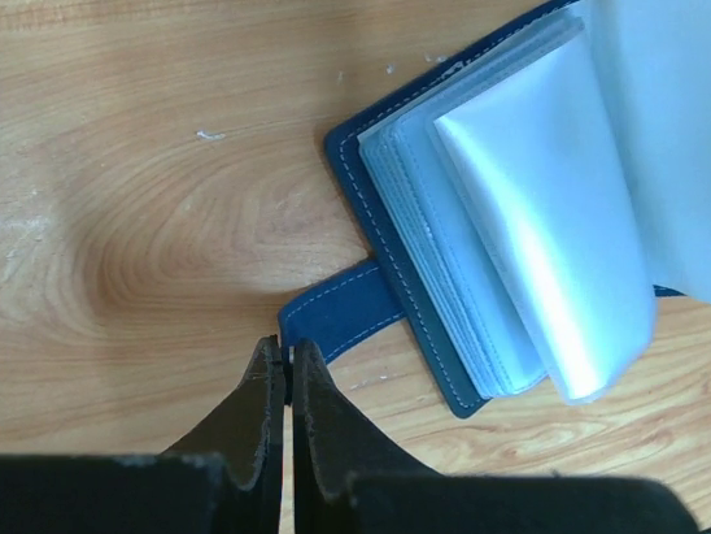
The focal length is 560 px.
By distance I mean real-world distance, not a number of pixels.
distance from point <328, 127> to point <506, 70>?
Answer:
~0.05 metres.
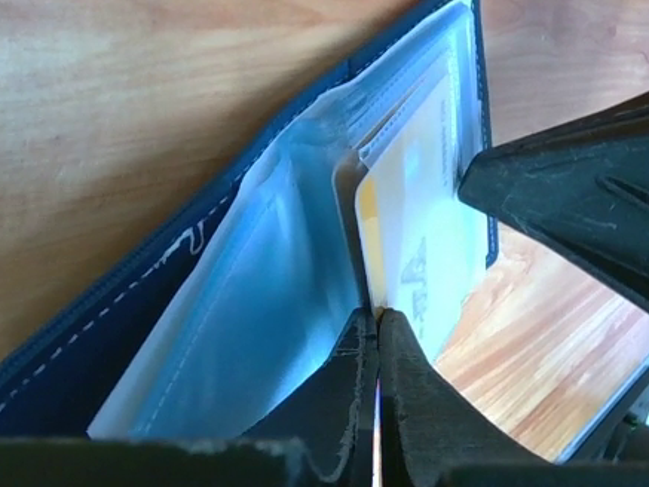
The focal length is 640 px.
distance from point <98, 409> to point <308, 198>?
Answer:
~0.05 metres.
